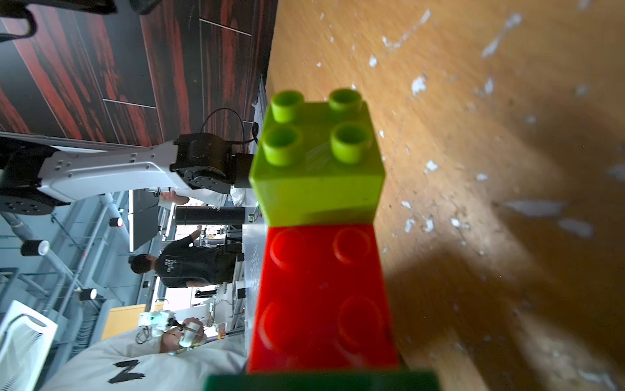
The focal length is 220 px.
[request] Depth of point <539, 310> from the viewer? [centimetres] Answer in JSON.
[reply] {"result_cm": 6.6}
[request] What's the z-distance of point <513, 165> from the camera? [centimetres] Answer in JSON.
[reply] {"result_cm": 7.3}
[request] At what distance from the camera does point <560, 275> appear? [centimetres] Answer in JSON.
[reply] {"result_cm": 6.2}
[request] Depth estimate for point <438, 76>, please. [centimetres] Answer in JSON.
[reply] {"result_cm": 10.0}
